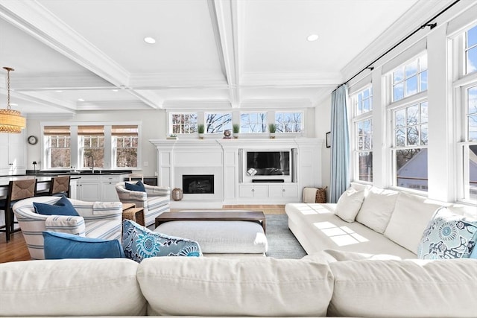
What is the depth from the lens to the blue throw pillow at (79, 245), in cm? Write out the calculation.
Edge pixels: (43, 245), (121, 245)
Actual span across the view ≈ 35.5 cm
Apparent span = 121 - 43 = 78 px
Focal length ≈ 240 px
Depth = focal length * actual span / apparent span = 240 * 35.5 / 78 = 109.2 cm
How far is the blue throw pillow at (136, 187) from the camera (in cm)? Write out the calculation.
Edge pixels: (124, 186), (144, 186)
Actual span across the view ≈ 36.7 cm
Apparent span = 144 - 124 = 20 px
Depth = focal length * actual span / apparent span = 240 * 36.7 / 20 = 440.4 cm
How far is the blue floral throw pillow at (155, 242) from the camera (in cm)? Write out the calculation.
Edge pixels: (122, 229), (202, 256)
Actual span across the view ≈ 39.8 cm
Apparent span = sqrt((202 - 122)^2 + (256 - 229)^2) = 84 px
Depth = focal length * actual span / apparent span = 240 * 39.8 / 84 = 113.7 cm
